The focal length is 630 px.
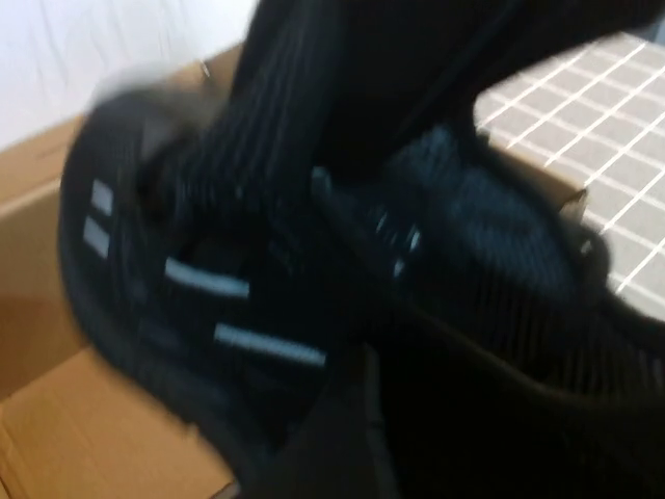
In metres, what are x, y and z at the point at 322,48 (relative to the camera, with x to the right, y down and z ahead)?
(-0.001, -0.038, 0.113)

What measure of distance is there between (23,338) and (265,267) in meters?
0.31

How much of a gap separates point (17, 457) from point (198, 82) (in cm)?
37.6

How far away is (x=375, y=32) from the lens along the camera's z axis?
4.34 inches

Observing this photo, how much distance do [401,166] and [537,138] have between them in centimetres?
46.4

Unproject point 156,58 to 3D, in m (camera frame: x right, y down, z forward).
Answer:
(-0.157, -0.186, 0.578)

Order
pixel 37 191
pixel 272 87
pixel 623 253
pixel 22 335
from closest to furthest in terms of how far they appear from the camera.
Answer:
1. pixel 272 87
2. pixel 37 191
3. pixel 22 335
4. pixel 623 253

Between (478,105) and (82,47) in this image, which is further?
(478,105)

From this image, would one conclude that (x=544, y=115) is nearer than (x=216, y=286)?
No

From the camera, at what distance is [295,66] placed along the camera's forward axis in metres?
0.12

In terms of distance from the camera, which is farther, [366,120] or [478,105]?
[478,105]

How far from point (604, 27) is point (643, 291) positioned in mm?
389

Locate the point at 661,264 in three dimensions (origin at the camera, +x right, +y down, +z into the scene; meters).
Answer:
(0.238, 0.001, 0.456)

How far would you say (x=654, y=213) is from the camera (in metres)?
0.49

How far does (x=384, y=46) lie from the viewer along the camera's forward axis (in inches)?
4.39

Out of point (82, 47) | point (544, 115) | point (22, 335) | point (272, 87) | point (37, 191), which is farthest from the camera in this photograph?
point (544, 115)

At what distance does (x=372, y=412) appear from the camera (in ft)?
0.27

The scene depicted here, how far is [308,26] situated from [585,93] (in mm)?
572

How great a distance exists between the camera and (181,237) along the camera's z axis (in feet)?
0.46

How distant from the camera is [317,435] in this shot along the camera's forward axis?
0.08 metres

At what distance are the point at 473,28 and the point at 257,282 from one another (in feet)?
0.21

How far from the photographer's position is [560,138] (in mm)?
566

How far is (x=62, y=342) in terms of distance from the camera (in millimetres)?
411
